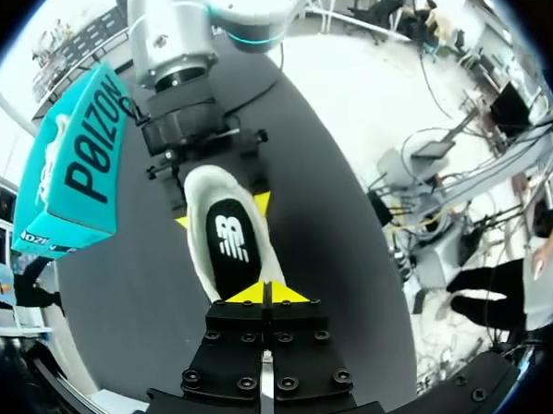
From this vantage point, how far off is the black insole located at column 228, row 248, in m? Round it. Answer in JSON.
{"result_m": 0.22}

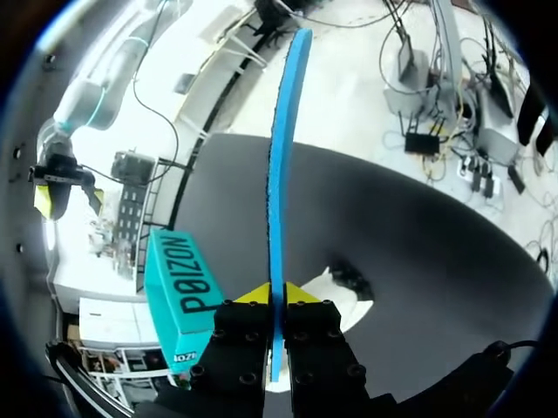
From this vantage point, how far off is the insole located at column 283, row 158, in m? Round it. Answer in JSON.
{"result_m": 0.08}

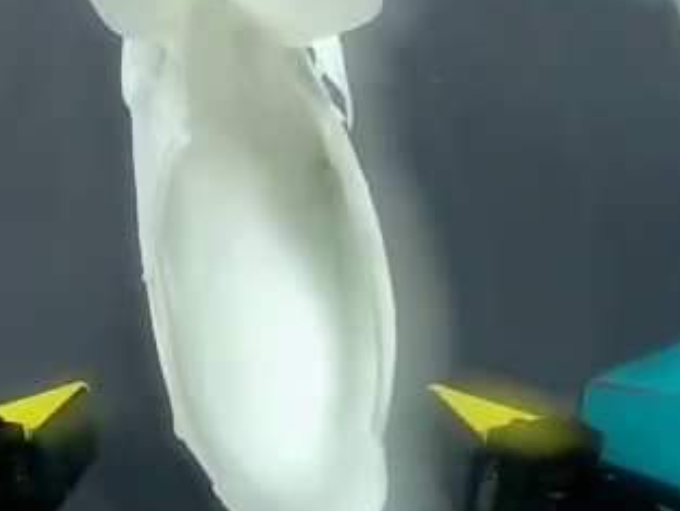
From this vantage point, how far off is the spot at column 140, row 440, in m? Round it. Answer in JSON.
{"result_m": 0.20}

